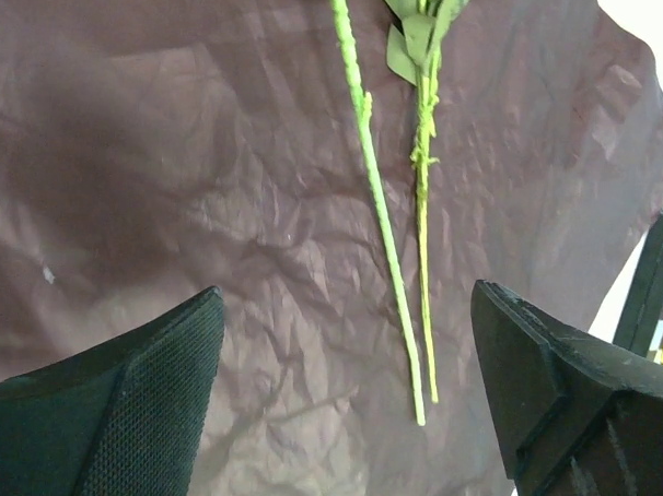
end effector approach offset of the green stem located at [350, 59]: 8.7 cm
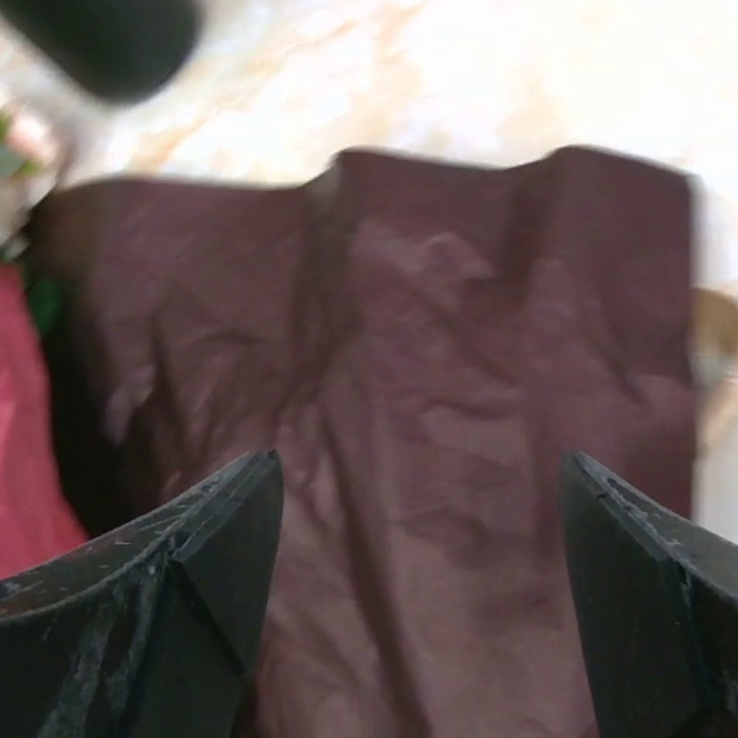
end effector approach offset of the black vase located at [117, 42]: 30.6 cm
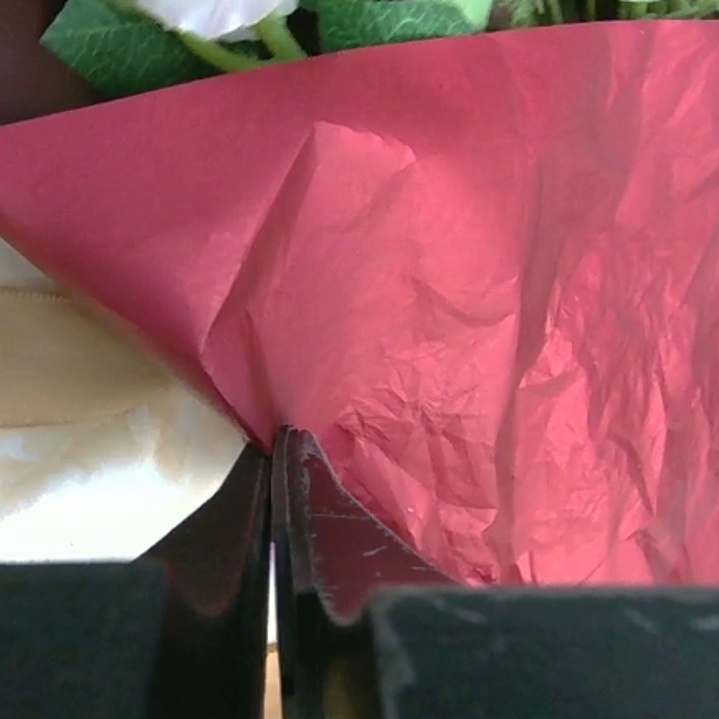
end effector approach offset of the paper located at [453, 243]: 4.2 cm
